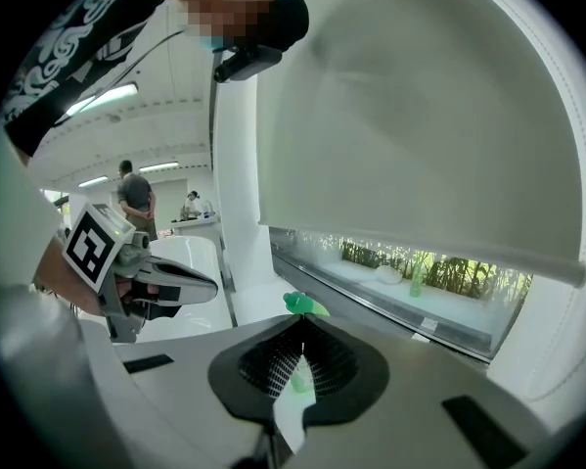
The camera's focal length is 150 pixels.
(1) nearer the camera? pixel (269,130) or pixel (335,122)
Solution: pixel (335,122)
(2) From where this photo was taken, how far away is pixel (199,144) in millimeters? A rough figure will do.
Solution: roughly 3500 mm
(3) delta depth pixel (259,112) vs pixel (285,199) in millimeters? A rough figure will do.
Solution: roughly 115 mm
